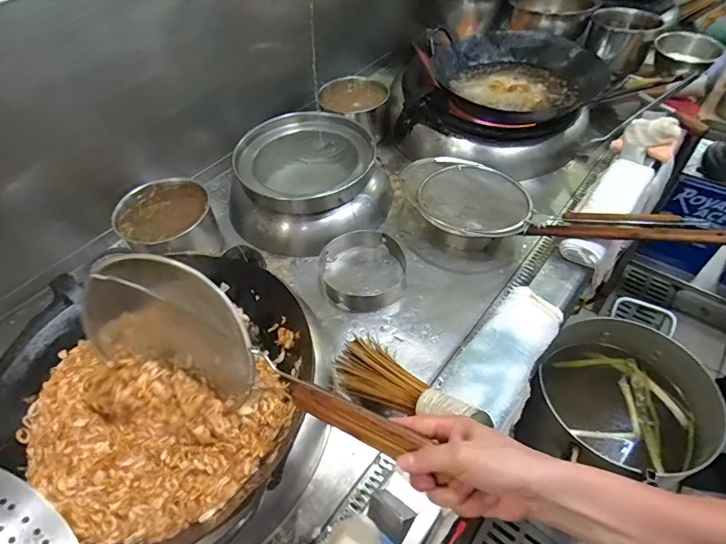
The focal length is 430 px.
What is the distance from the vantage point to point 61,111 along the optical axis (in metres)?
1.004

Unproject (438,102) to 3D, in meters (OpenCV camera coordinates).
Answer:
(0.196, -0.441, 1.114)

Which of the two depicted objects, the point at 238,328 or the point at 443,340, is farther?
the point at 443,340

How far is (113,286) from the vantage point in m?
0.541

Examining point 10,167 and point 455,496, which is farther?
point 10,167

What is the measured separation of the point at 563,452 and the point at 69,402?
0.798m

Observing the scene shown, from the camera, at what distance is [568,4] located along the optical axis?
132.5 cm

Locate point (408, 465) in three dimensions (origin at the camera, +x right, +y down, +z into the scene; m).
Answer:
(0.040, 0.169, 0.374)

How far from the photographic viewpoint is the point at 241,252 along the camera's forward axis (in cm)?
77.5

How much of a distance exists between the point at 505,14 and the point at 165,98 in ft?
3.653

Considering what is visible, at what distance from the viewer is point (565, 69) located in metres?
1.193

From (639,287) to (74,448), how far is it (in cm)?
188.2

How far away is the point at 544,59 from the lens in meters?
1.215

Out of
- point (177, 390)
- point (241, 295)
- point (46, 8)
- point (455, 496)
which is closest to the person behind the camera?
point (455, 496)

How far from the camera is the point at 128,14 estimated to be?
100.5 cm

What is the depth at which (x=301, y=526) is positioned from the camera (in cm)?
62.8

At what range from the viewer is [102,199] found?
107.2cm

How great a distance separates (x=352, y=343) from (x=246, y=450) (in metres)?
0.249

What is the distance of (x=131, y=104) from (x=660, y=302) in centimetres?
195.1

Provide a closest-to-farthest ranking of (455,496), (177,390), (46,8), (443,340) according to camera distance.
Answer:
(455,496), (177,390), (443,340), (46,8)

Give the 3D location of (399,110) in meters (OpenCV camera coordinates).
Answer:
(0.098, -0.439, 1.163)

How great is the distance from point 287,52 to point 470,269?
764mm
